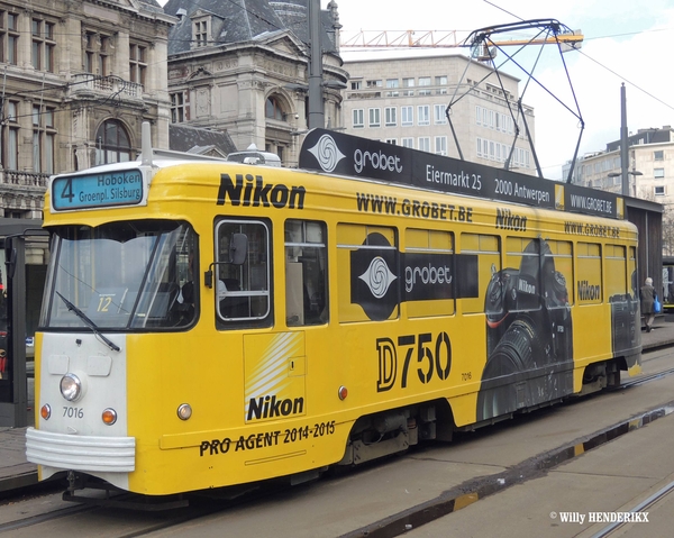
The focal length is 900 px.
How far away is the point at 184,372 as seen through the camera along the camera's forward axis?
21.8 feet

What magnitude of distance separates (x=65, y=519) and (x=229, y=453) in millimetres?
1545

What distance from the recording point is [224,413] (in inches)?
268

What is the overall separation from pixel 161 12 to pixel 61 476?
39.0 metres

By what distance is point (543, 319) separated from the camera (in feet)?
37.9

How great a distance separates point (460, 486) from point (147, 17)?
127 feet

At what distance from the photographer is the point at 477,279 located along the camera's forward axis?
398 inches

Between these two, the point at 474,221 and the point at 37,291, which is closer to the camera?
the point at 474,221

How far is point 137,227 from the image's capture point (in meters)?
6.84

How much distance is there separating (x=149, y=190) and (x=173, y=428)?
180cm

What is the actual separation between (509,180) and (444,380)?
3318mm

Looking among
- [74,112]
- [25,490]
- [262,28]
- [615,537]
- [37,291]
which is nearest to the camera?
[615,537]

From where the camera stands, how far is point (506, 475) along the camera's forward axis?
8.55 m

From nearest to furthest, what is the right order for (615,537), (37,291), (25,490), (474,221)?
(615,537) → (25,490) → (474,221) → (37,291)

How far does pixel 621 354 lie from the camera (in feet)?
45.8

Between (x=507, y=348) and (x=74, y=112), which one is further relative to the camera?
(x=74, y=112)

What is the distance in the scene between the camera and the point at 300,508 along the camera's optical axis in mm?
7336

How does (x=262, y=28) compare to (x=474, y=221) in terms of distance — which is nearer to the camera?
(x=474, y=221)

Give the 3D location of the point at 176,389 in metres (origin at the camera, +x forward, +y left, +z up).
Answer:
(6.59, 1.18, -0.88)

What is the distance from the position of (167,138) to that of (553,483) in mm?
37739

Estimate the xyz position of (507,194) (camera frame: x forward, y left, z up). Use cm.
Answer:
(1134, -215, 94)

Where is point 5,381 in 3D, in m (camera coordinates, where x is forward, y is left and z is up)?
(10.91, 4.04, -1.37)

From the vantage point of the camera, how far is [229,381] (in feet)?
22.5
